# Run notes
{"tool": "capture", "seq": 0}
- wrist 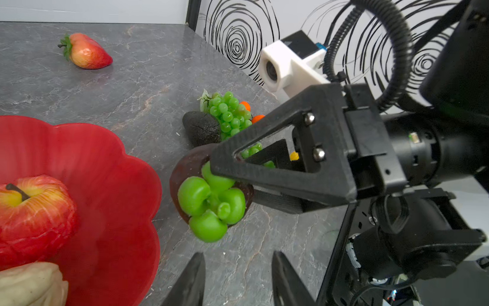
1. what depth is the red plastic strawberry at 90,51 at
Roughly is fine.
Roughly 349 millimetres from the viewpoint.
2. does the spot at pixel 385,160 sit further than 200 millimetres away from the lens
No
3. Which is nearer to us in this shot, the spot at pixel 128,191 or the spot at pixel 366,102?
The spot at pixel 366,102 sits closer.
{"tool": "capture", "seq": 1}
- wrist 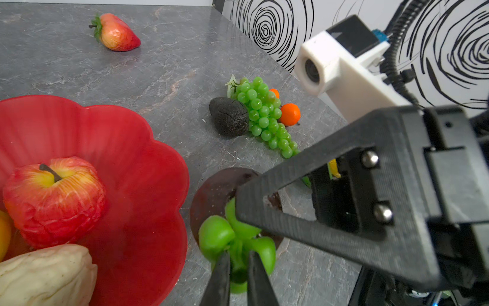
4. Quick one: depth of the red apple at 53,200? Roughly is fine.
About 151 millimetres from the camera.
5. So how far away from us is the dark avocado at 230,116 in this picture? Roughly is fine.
308 millimetres from the camera.
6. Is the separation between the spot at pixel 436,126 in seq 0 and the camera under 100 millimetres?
No
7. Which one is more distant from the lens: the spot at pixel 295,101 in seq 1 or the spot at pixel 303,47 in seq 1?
Probably the spot at pixel 295,101 in seq 1.
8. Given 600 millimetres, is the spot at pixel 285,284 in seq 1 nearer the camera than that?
Yes
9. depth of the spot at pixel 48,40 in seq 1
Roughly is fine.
The camera is 328 millimetres from the spot at pixel 48,40 in seq 1.
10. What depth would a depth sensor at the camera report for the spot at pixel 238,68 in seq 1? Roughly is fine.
485 millimetres or so.
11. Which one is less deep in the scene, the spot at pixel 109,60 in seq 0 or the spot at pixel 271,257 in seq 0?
Closer: the spot at pixel 271,257 in seq 0
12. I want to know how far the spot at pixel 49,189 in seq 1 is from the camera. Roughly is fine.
Looks like 155 millimetres.
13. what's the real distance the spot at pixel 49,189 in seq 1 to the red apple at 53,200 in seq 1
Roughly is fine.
It's about 10 millimetres.
